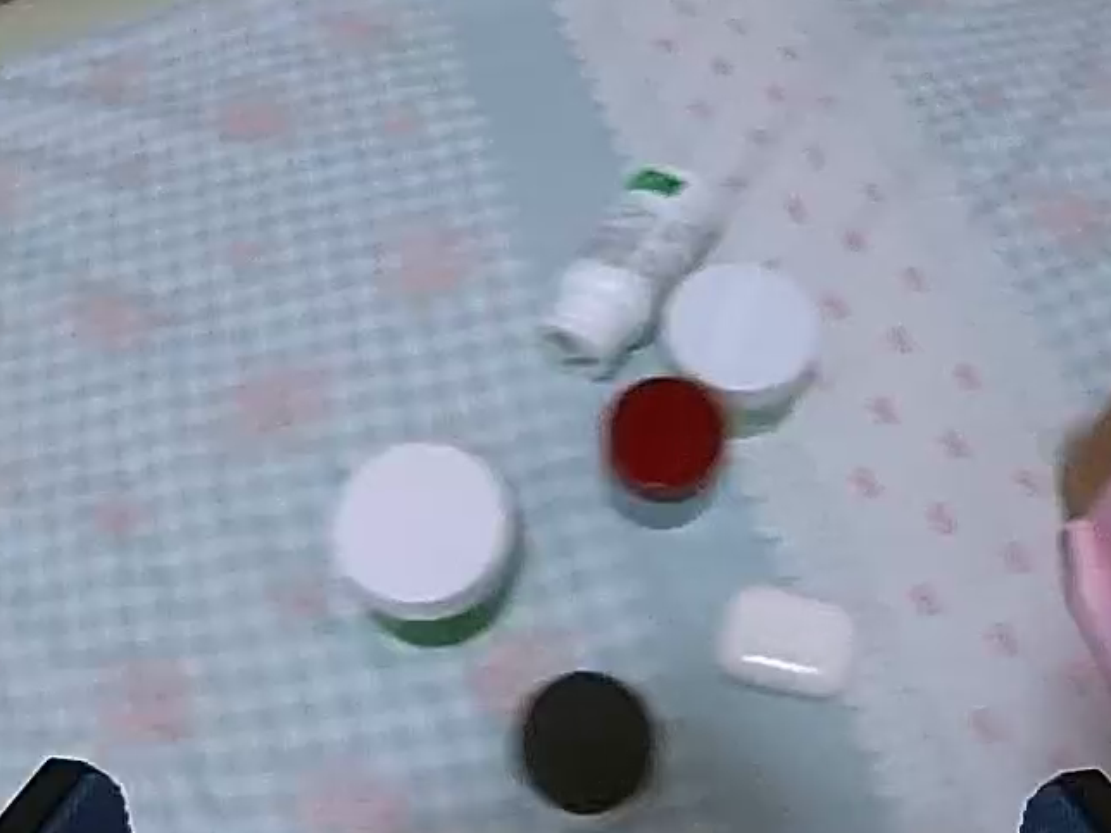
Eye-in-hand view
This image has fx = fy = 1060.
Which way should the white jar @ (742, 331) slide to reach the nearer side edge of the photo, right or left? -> right
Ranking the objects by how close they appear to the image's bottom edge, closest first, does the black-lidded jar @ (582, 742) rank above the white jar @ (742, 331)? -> yes
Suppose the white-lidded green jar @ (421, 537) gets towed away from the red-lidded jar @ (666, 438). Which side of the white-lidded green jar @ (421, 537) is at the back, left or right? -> right
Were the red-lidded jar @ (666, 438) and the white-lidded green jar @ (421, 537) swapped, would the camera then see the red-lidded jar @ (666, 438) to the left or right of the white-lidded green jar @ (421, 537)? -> left
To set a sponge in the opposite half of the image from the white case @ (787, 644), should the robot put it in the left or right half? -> left
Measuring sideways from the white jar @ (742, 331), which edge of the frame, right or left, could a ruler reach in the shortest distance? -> right
